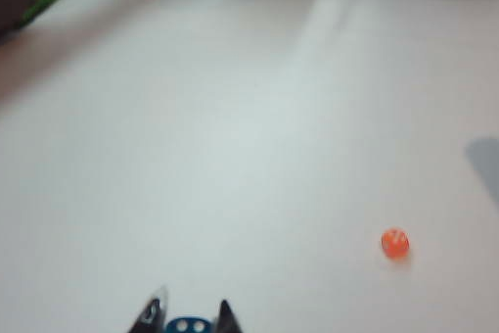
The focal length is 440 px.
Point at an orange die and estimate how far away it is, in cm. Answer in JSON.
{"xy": [395, 246], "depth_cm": 25.8}
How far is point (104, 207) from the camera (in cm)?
30.9
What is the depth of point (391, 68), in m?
0.434
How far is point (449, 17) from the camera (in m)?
0.516
